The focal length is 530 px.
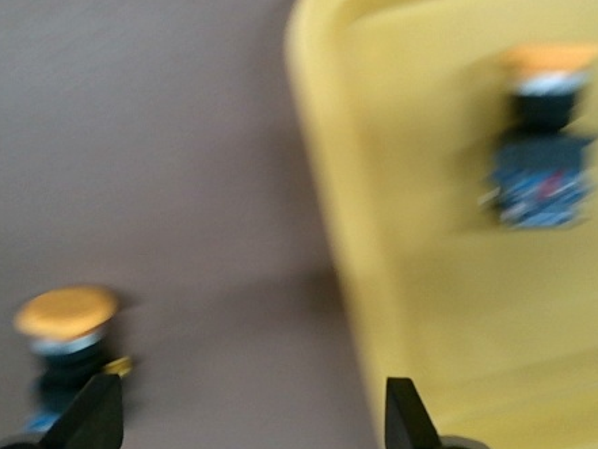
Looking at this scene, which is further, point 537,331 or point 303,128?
point 537,331

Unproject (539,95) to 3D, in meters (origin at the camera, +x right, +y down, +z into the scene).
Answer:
(0.103, -0.055, 0.223)

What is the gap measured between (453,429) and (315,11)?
22.3 centimetres

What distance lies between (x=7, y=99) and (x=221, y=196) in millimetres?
106

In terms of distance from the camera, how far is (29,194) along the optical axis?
0.809ft

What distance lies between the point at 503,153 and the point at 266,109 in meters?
0.111

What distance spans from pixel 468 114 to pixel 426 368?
0.434 feet

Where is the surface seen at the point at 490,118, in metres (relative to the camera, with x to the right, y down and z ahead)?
(0.090, -0.050, 0.247)

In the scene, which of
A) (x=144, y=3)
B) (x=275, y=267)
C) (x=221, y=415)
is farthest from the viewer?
(x=221, y=415)

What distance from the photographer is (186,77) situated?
0.236 metres

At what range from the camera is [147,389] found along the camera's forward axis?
27.8 cm

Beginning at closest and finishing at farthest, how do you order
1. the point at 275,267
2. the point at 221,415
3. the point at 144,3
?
the point at 144,3 → the point at 275,267 → the point at 221,415

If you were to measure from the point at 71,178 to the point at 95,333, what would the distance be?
2.88 inches

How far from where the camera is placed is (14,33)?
0.742 feet

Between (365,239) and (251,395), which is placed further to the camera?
(251,395)

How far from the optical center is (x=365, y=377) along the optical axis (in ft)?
0.922

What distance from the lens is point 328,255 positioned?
0.859ft

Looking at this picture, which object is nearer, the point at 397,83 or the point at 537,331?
the point at 397,83

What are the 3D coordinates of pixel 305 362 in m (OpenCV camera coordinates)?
(0.003, 0.072, 0.277)

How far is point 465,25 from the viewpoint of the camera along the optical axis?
0.235 meters

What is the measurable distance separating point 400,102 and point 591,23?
9.5 cm

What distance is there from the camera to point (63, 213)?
250 mm

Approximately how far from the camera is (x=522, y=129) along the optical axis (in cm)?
23.8
